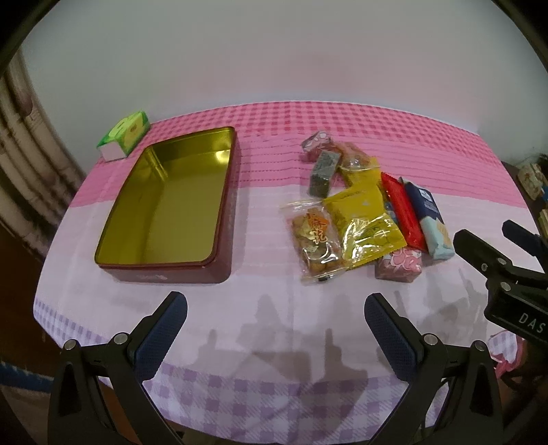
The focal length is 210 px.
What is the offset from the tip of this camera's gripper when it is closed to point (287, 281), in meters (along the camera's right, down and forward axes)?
(0.013, 0.017, 0.081)

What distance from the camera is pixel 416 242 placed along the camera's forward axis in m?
0.194

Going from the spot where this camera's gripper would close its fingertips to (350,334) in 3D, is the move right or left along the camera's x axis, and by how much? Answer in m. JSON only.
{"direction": "right", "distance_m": 0.074}

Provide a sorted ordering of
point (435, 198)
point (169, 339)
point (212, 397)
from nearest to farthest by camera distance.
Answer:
point (169, 339), point (212, 397), point (435, 198)

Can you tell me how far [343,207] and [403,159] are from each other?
0.190 metres

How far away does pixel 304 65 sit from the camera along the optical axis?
360 mm

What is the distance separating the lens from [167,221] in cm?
26.9

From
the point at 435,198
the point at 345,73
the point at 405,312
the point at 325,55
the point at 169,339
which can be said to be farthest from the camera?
the point at 345,73

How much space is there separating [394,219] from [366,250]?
55 millimetres

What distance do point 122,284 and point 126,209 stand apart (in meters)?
0.113

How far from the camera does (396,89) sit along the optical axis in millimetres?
365

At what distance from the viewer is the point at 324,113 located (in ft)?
1.301

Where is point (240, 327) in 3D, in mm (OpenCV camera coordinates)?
(-33, 93, 190)

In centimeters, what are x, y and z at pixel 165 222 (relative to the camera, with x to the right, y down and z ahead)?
(-15.2, -1.3, 26.8)

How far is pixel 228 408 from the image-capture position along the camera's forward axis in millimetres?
143

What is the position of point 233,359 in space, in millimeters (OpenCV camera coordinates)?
(-39, 122, 172)

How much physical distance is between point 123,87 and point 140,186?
38.6 centimetres

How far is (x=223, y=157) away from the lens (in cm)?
32.9

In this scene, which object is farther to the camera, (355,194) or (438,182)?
(438,182)

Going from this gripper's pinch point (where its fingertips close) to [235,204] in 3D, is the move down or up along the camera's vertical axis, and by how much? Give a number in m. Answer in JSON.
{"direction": "up", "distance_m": 0.070}

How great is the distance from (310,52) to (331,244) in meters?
0.421

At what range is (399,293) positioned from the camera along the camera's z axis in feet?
0.626

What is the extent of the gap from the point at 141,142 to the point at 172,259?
1.259 feet

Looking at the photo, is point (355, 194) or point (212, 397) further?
point (355, 194)

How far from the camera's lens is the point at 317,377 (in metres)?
0.157

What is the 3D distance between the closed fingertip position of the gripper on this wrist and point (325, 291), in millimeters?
92
